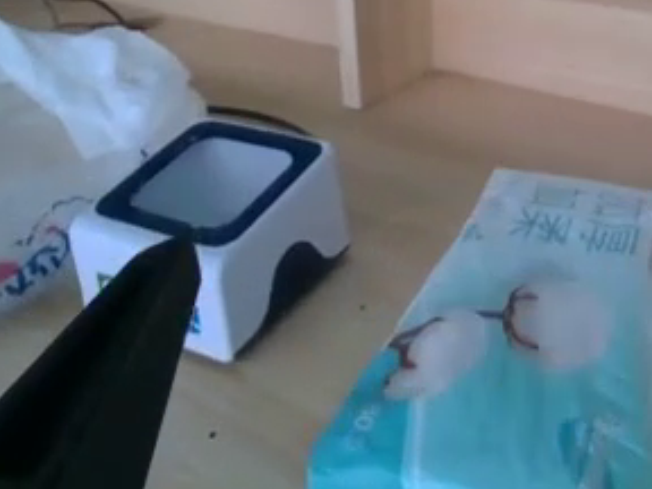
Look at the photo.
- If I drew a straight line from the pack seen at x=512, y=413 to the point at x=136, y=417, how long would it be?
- 0.166 metres
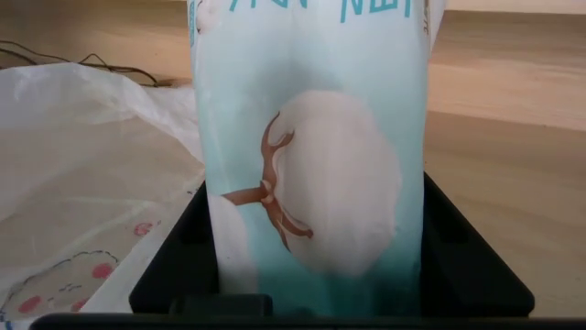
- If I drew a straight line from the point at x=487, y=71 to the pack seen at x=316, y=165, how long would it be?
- 0.485 metres
